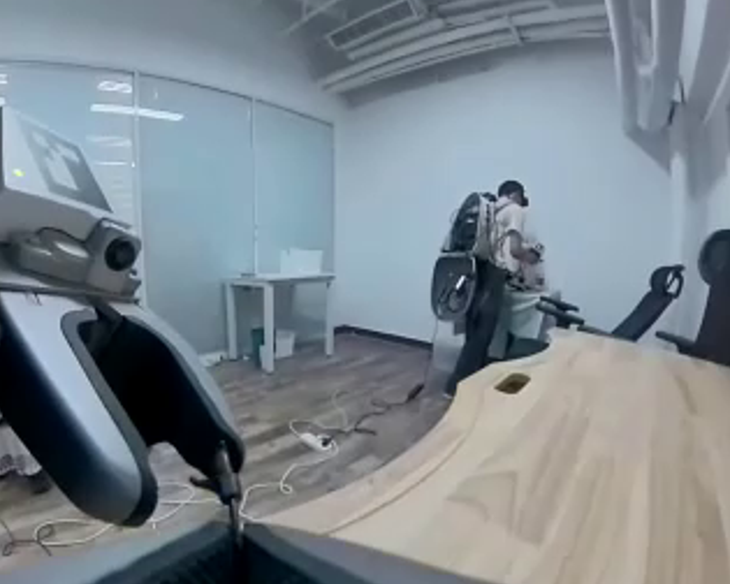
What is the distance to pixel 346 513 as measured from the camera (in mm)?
225

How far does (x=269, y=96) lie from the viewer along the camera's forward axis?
10.596 feet

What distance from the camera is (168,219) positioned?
8.022 ft

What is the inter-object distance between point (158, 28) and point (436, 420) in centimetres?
359.7

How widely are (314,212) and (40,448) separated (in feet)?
13.066

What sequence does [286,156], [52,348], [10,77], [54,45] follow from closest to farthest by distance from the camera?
1. [52,348]
2. [10,77]
3. [54,45]
4. [286,156]

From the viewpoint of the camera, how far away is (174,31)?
2.327 m

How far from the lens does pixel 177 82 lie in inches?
95.15

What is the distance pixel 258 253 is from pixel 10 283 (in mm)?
3325

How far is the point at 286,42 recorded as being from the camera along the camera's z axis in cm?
333.9

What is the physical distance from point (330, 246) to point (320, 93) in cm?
175.7

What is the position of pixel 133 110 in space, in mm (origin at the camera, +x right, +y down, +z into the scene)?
(-1608, -1467, 2130)

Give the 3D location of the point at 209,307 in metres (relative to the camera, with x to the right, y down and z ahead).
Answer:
(-1.330, 0.108, 2.823)

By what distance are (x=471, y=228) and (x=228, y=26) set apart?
9.012ft

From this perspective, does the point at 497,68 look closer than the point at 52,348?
No

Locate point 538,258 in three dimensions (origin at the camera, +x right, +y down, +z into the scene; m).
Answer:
(1.513, -0.309, 3.145)

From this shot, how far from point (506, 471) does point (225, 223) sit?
119.75 inches

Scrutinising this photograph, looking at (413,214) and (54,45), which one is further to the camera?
(413,214)

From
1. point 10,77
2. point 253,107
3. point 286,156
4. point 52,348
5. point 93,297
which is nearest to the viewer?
point 52,348

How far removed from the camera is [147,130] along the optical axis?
2244mm

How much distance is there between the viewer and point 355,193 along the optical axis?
413.3cm

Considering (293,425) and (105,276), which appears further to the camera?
(293,425)

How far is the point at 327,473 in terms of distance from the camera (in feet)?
4.848
